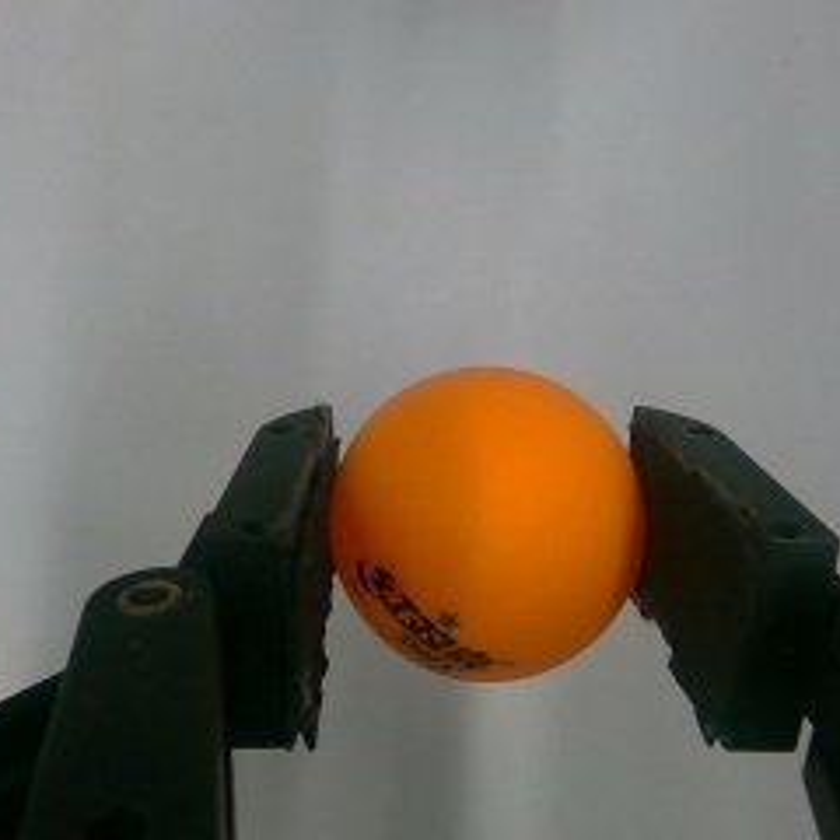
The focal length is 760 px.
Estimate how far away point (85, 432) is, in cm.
19.6
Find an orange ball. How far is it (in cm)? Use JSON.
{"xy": [484, 505], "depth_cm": 7.4}
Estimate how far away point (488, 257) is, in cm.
19.4
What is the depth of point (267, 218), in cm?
20.2
